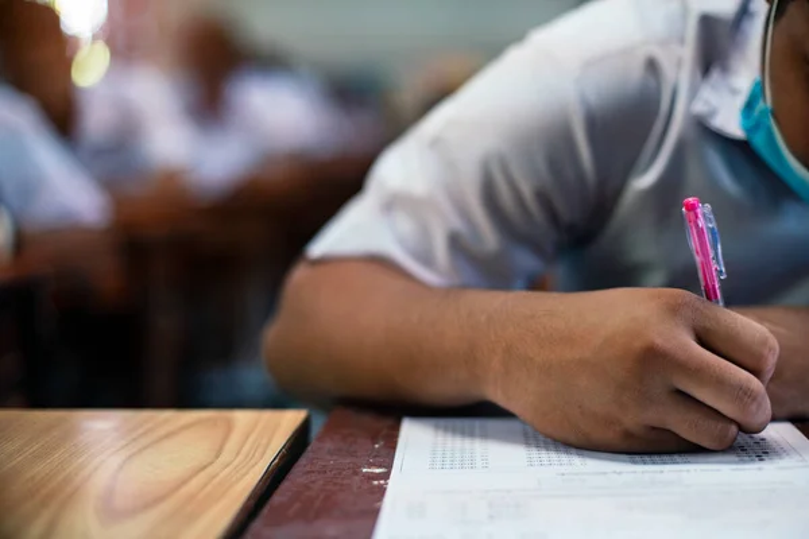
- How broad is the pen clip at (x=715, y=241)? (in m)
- 0.005 meters.
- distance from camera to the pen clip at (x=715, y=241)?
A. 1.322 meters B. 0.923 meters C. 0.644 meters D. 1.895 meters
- C
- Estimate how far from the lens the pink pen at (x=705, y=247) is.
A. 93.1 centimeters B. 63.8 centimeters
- B
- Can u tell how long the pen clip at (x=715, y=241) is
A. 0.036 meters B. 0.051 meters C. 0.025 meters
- A
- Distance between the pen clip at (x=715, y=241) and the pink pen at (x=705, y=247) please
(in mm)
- 8 millimeters.
